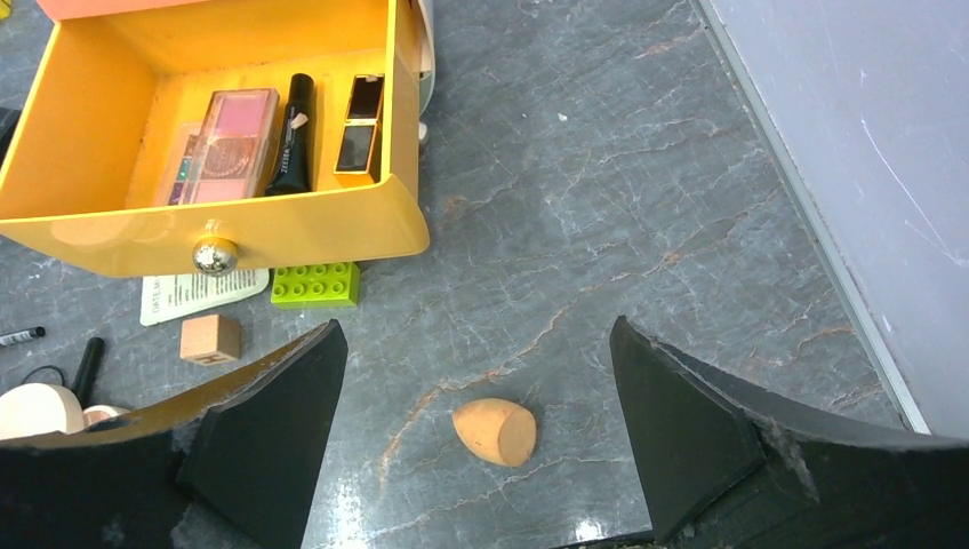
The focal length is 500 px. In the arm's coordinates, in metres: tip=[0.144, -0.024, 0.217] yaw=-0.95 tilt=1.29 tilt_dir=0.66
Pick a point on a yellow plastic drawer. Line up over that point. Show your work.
Yellow plastic drawer: at (136, 68)
Going straight down, the gripper lands at: (519, 410)
Error right in the image ~ -0.257 m
Error up in the image ~ 0.227 m
Image right, in the arm's axes = (cos(yaw), sin(yaw)) = (cos(-0.95), sin(-0.95)) = (0.582, -0.813)
Image up, in the arm's axes = (-sin(yaw), cos(yaw)) = (0.813, 0.582)
Move = error right * image right + error up * image up = -0.257 * (0.582, -0.813) + 0.227 * (0.813, 0.582) = (0.035, 0.341) m
Goal = tip + move = (0.144, -0.024) + (0.035, 0.341) = (0.179, 0.317) m
Distance to move = sqrt(0.035**2 + 0.341**2) = 0.343 m
Lined up to begin with (within 0.02 m)? 0.343 >= 0.02, so no
